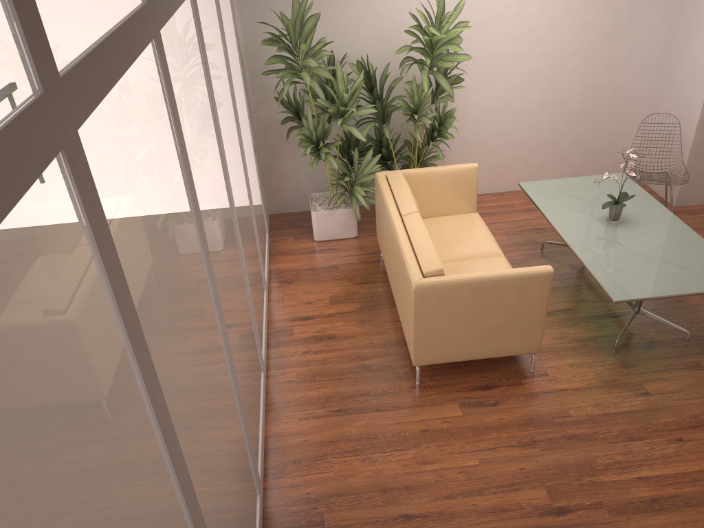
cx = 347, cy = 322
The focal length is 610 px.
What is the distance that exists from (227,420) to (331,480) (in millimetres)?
1108

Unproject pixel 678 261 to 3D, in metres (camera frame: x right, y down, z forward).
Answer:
(2.22, -0.41, 4.07)

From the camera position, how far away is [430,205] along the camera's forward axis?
514cm

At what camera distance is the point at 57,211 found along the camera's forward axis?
1.07 m

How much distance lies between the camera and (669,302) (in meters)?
4.65

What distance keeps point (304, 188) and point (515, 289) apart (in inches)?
124

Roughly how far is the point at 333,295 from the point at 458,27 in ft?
7.60

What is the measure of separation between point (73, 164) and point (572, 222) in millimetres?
4140

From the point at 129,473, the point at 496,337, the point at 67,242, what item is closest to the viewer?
the point at 67,242

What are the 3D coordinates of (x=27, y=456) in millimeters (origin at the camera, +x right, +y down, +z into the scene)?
(-463, 193, 878)

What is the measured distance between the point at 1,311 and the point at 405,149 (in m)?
5.60

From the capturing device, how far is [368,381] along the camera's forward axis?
4.13 m

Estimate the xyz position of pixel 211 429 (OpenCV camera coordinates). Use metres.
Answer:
(-0.49, 0.39, 2.20)

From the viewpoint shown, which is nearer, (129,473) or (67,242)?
(67,242)

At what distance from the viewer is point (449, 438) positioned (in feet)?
12.0

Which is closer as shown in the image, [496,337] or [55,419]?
[55,419]

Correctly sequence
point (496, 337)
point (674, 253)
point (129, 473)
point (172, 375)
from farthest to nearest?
point (674, 253)
point (496, 337)
point (172, 375)
point (129, 473)

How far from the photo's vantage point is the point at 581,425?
3682 millimetres

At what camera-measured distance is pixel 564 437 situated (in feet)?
11.9

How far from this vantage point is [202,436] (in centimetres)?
204

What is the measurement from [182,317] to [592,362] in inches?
123

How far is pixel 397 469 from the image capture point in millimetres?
3499

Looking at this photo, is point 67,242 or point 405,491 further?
point 405,491
